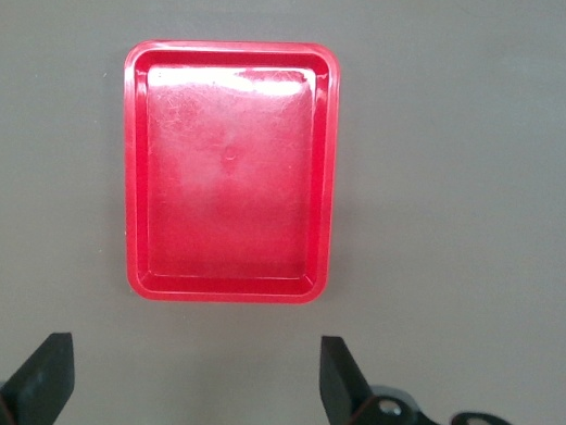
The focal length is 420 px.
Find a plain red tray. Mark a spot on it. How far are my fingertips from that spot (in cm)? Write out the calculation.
Where the fingertips would meet: at (201, 345), depth ≈ 16.4 cm
Plain red tray: at (231, 174), depth ≈ 56.0 cm
Ahead = object depth − fingertip depth = 56.0 − 16.4 = 39.6 cm
Right of the fingertips ≈ 1.5 cm
Down from the fingertips ≈ -8.3 cm
Straight-line distance = √(ahead² + right² + down²) = √(39.6² + 1.5² + (-8.3)²) = 40.5 cm
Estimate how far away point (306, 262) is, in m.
0.576
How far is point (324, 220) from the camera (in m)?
0.547
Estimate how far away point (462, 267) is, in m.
0.577
